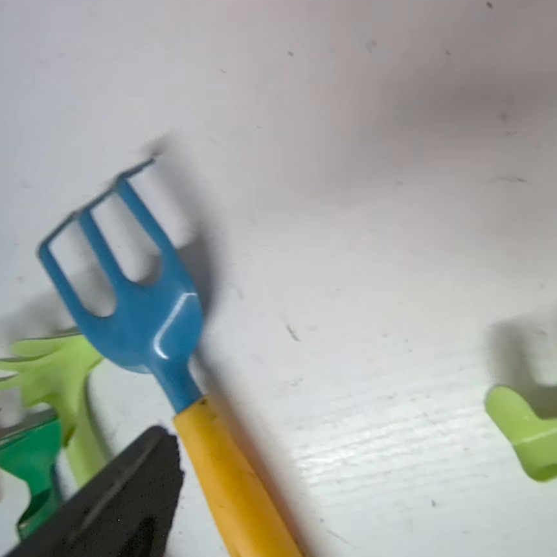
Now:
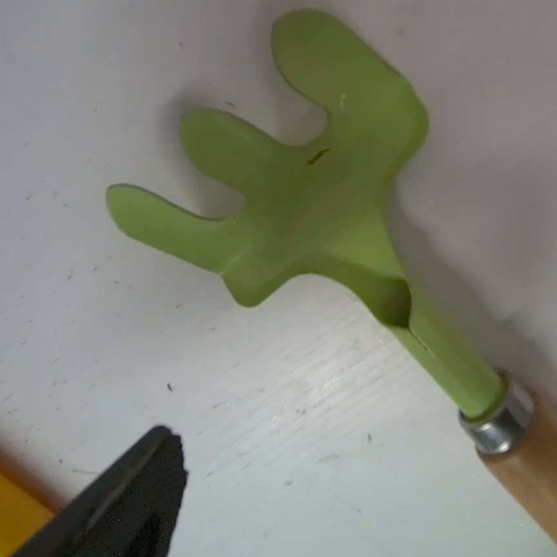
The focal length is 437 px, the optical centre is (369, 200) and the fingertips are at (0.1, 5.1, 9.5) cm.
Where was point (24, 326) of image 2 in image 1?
[340, 416]
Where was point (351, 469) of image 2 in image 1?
out of view
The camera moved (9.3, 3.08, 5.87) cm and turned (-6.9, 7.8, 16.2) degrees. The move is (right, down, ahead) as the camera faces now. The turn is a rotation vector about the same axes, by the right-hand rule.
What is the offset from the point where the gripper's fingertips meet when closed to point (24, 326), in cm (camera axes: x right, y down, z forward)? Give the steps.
In image 1: (340, 416)
Lens distortion: small
Without the rotation = (340, 416) rotated by (6.9, -7.8, -16.2) degrees = (335, 364)
Shift in x = 335 - 24 = 311 px
Pixels from centre = 335 - 369 = -34 px
Depth = (focal length · move right - pixels from centre · move ahead) / shift = (437 · 9.3 - (-34) · 5.87) / 311 = (4064.1 - (-199.58)) / 311 = 4263.68 / 311 = 13.7 cm
Right of the camera ≈ -10.9 cm
Down from the camera ≈ 3.7 cm
Offset = (right, down, depth) - fingertips = (-10.9, 3.7, 13.7) - (0.1, 5.1, 9.5) = (-11.0, -1.4, 4.2) cm
Would closing now pinch that exact spot? no
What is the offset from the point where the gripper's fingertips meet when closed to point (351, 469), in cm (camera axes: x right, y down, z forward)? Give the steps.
In image 1: out of view, so can't triangulate
Estimated depth ≈ 13.9 cm
Right of the camera ≈ -0.6 cm
Down from the camera ≈ 8.0 cm
Offset = (right, down, depth) - fingertips = (-0.6, 8.0, 13.9) - (0.1, 5.1, 9.5) = (-0.7, 2.9, 4.4) cm
Would closing now pinch that exact spot? no
